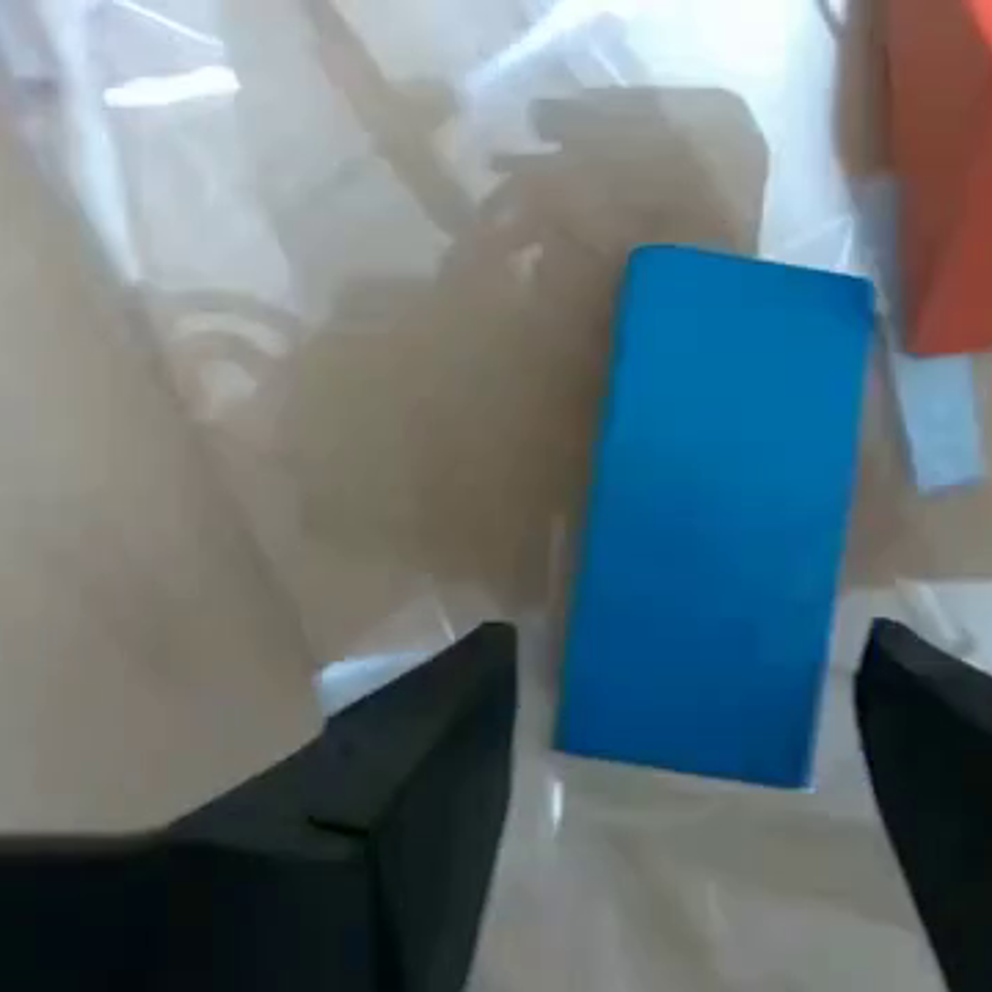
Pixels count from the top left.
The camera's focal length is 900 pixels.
Prompt: Moving sideways, through which edge could the blue block at pixel (x=717, y=516) leave the frame after the shorter trip: left or right?
Response: right

Prompt: To blur out the blue block at pixel (x=717, y=516) for privacy, which half of the image should I blur, left or right?
Response: right

